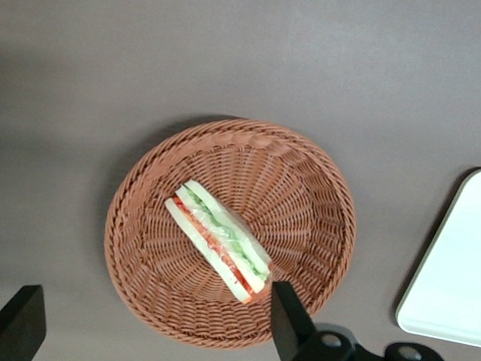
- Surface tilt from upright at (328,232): 27°
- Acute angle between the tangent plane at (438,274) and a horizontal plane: 1°
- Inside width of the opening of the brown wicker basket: 27.4 centimeters
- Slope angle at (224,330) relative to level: 56°
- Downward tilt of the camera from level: 67°
